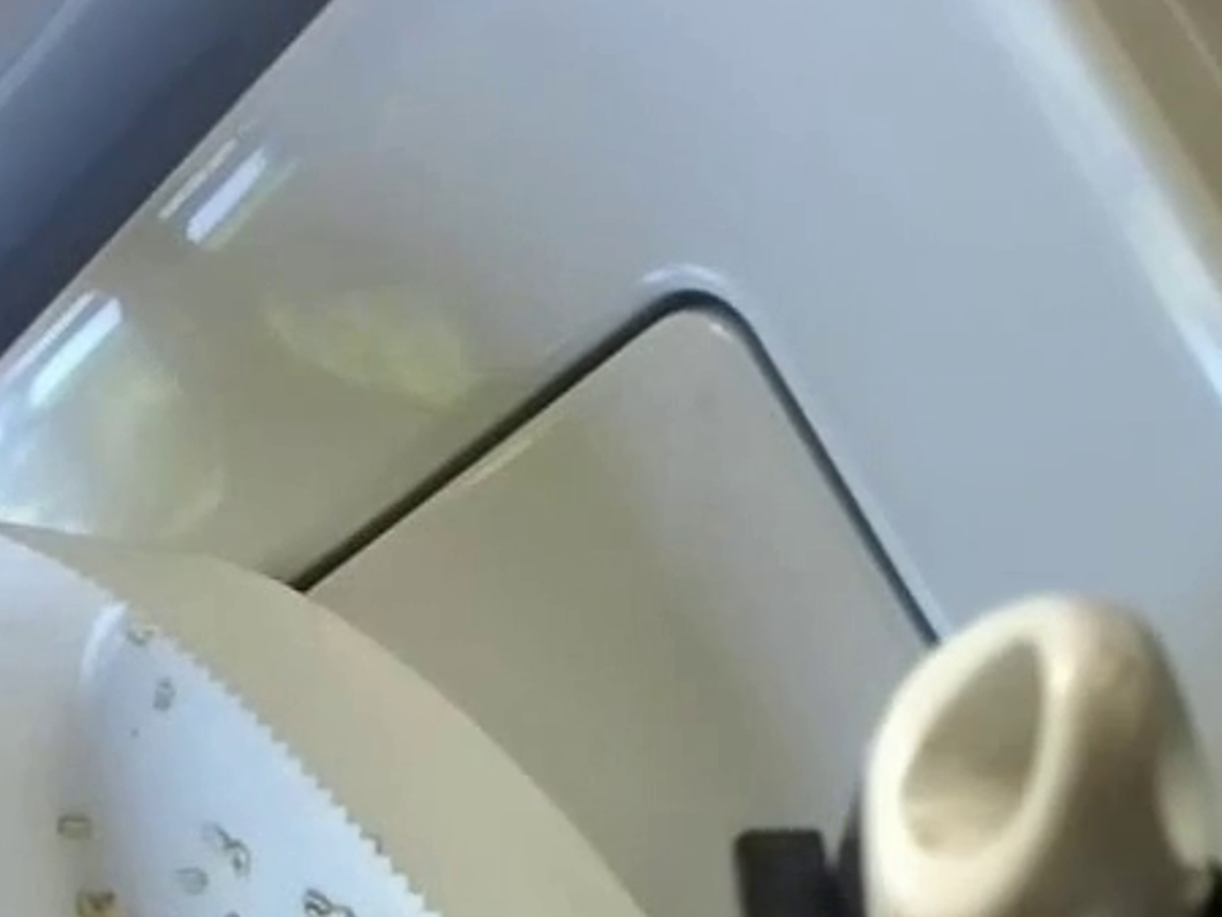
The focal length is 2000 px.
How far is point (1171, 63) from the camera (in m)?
0.33
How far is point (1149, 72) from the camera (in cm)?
32.3
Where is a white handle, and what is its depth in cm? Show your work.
Pixel: (1041, 850)
Edge pixels: (866, 906), (1213, 877)
Apparent size = sqrt((1213 - 866)^2 + (906 - 877)^2) = 348 px
True size ≈ 2.6 cm
Depth = focal length * true size / apparent size = 2000 * 2.6 / 348 = 14.9 cm
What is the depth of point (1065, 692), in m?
0.14
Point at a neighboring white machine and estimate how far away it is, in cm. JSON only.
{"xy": [956, 191], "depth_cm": 33.5}
